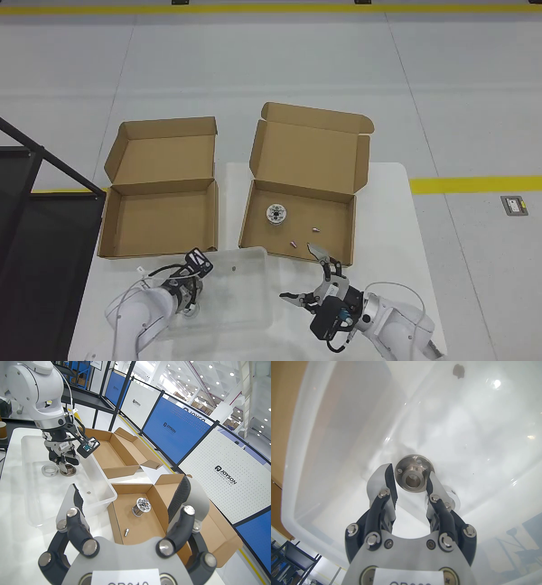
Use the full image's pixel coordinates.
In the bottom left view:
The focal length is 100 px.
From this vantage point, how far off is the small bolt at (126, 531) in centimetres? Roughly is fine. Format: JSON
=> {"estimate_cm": 31}
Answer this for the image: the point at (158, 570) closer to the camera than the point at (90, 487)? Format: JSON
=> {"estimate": true}
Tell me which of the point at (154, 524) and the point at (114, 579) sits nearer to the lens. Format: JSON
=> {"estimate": "point at (114, 579)"}
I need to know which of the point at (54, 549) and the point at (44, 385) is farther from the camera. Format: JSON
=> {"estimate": "point at (44, 385)"}
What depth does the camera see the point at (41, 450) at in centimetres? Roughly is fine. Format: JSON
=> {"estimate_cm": 36}
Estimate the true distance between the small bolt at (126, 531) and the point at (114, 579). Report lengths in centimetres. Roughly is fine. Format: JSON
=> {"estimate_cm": 30}
